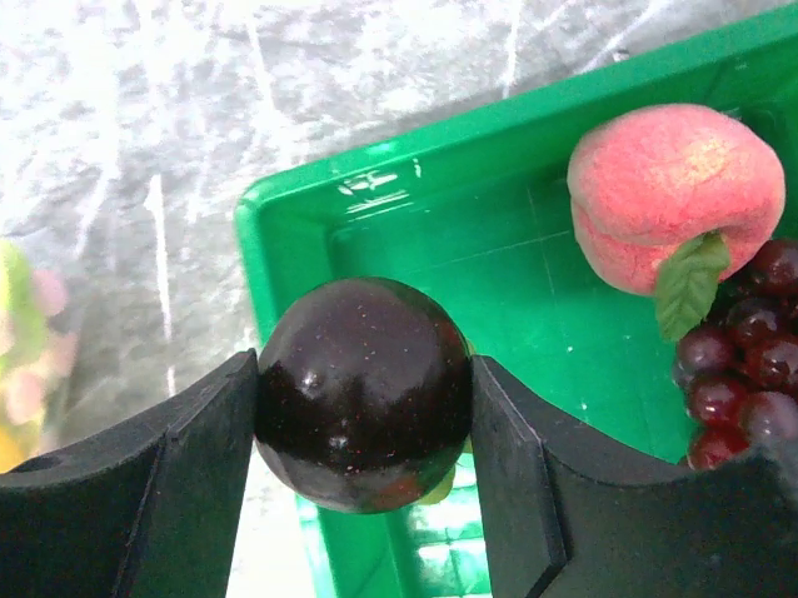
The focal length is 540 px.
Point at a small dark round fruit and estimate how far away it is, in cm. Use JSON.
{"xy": [362, 424], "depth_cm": 12.4}
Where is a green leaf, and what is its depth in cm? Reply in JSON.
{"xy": [689, 272], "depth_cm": 19.0}
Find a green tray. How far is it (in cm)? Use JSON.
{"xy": [432, 209], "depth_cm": 27.2}
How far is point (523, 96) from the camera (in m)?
0.20
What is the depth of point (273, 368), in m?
0.14
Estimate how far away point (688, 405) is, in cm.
20.3
